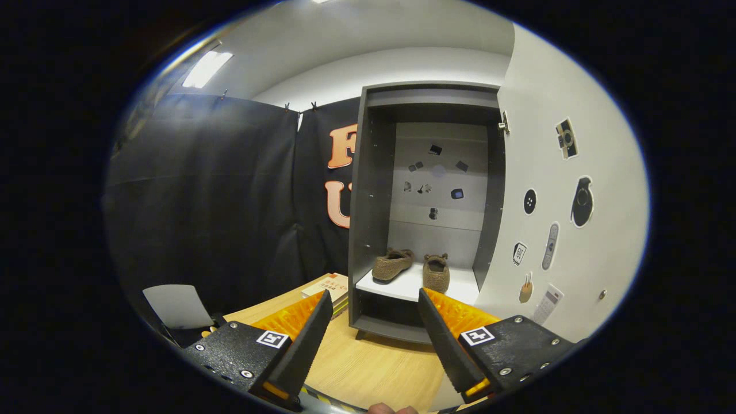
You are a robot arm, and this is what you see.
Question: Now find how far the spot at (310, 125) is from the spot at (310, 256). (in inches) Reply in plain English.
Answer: 40.7 in or so.

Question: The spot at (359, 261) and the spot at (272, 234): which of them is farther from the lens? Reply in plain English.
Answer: The spot at (272, 234) sits farther back.

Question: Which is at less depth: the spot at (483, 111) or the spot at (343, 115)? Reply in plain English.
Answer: The spot at (483, 111).

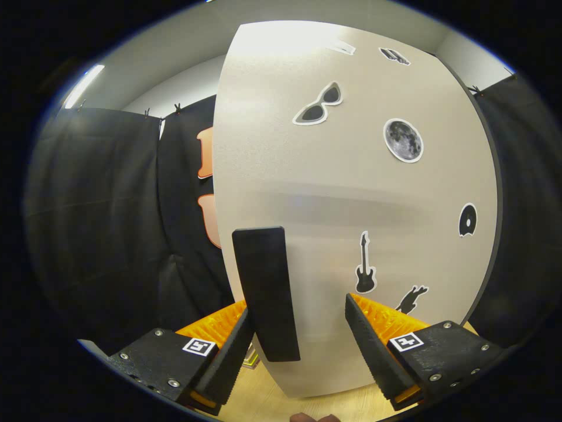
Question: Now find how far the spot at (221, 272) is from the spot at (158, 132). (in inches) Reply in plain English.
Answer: 41.5 in or so.

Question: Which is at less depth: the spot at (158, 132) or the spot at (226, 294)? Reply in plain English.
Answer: The spot at (226, 294).

